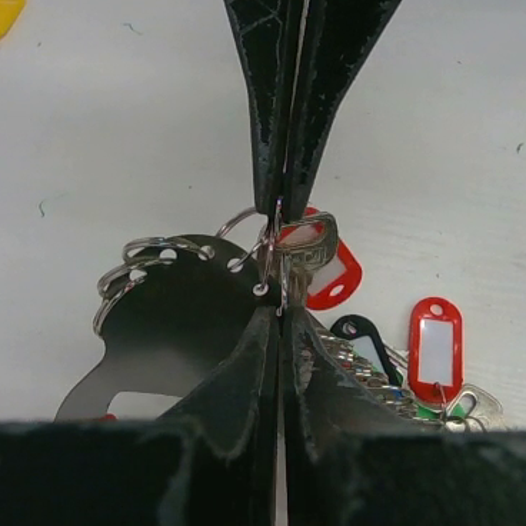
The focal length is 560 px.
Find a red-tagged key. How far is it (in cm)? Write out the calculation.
Location: (435, 329)
Endpoints: (409, 350), (462, 350)
Size in pixels = 462 - 409 = 53 px
Real size ≈ 2.2 cm
Distance = focal length · real size / size in pixels = 560 · 2.2 / 53 = 23.2 cm
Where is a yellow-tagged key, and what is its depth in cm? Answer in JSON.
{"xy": [0, 15], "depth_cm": 35.7}
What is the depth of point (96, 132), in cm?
30.8
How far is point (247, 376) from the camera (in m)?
0.10
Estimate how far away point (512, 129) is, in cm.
29.6
